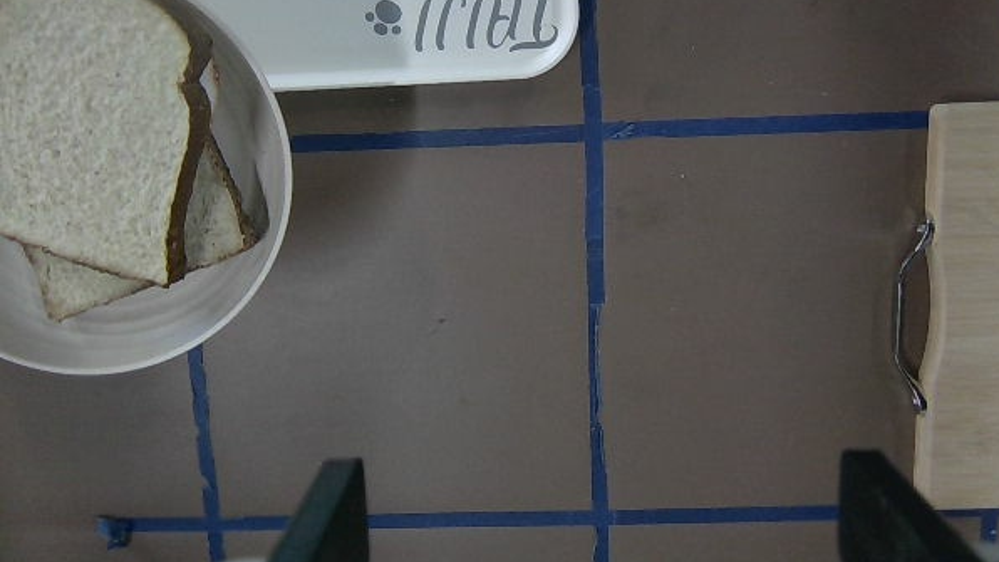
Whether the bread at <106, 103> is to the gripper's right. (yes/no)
No.

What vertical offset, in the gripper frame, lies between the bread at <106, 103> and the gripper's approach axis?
Up 0.078 m.

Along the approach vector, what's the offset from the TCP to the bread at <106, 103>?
Approx. 0.171 m.

